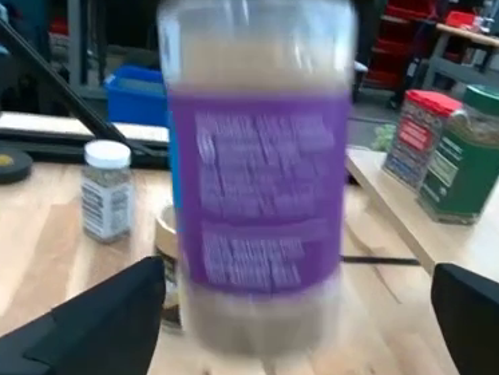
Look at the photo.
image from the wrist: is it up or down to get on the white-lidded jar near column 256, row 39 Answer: It's up.
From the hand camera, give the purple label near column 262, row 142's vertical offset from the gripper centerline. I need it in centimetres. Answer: 3.5 centimeters up relative to the gripper axis.
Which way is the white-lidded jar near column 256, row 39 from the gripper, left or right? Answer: Left, as far as I can tell.
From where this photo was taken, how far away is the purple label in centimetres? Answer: 9.4 centimeters or so.
